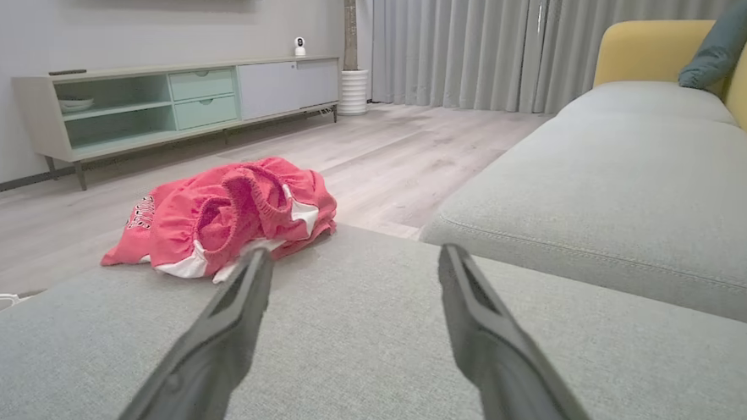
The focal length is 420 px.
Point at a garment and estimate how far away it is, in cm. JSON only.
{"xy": [227, 217], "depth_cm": 42.6}
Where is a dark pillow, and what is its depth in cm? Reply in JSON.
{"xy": [721, 45], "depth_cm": 176.3}
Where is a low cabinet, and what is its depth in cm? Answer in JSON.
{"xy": [180, 98], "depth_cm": 222.9}
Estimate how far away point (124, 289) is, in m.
0.416
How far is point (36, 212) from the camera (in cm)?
167.9
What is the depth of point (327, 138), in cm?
282.4
